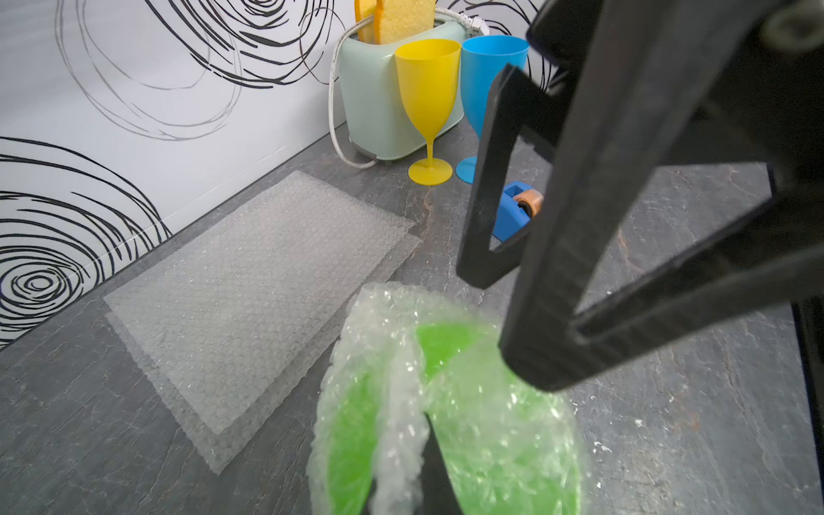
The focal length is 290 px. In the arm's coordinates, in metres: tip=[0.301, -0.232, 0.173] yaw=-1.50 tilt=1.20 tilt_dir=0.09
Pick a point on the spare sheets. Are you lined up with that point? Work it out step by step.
Spare sheets: at (249, 290)
Where the gripper would land, going straight down: (422, 487)
Error right in the image ≈ -0.200 m
Error up in the image ≈ 0.178 m
Image right, in the arm's axes = (cos(yaw), sin(yaw)) = (cos(-1.50), sin(-1.50)) = (0.071, -0.997)
Image up, in the arm's axes = (-sin(yaw), cos(yaw)) = (0.997, 0.071)
Move = error right × image right + error up × image up = -0.200 × (0.071, -0.997) + 0.178 × (0.997, 0.071) = (0.163, 0.212) m
Target = tip + move = (0.301, -0.232) + (0.163, 0.212) = (0.464, -0.020) m
Length of the move = √(0.163² + 0.212²) = 0.267 m
Lined up (within 0.02 m)? 0.267 ≥ 0.02, so no
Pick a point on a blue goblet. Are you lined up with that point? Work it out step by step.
Blue goblet: at (485, 66)
Where the gripper would land, going straight down: (422, 487)
Error right in the image ≈ 0.093 m
Error up in the image ≈ 0.375 m
Image right, in the arm's axes = (cos(yaw), sin(yaw)) = (cos(-1.50), sin(-1.50)) = (0.071, -0.997)
Image up, in the arm's axes = (-sin(yaw), cos(yaw)) = (0.997, 0.071)
Move = error right × image right + error up × image up = 0.093 × (0.071, -0.997) + 0.375 × (0.997, 0.071) = (0.380, -0.066) m
Target = tip + move = (0.301, -0.232) + (0.380, -0.066) = (0.681, -0.298) m
Length of the move = √(0.380² + (-0.066)²) = 0.386 m
Lined up (within 0.02 m)? 0.386 ≥ 0.02, so no
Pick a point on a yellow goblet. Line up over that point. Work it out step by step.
Yellow goblet: at (427, 86)
Where the gripper would land, going straight down: (422, 487)
Error right in the image ≈ 0.021 m
Error up in the image ≈ 0.372 m
Image right, in the arm's axes = (cos(yaw), sin(yaw)) = (cos(-1.50), sin(-1.50)) = (0.071, -0.997)
Image up, in the arm's axes = (-sin(yaw), cos(yaw)) = (0.997, 0.071)
Move = error right × image right + error up × image up = 0.021 × (0.071, -0.997) + 0.372 × (0.997, 0.071) = (0.372, 0.005) m
Target = tip + move = (0.301, -0.232) + (0.372, 0.005) = (0.673, -0.227) m
Length of the move = √(0.372² + 0.005²) = 0.372 m
Lined up before the move (within 0.02 m)? 0.372 ≥ 0.02, so no
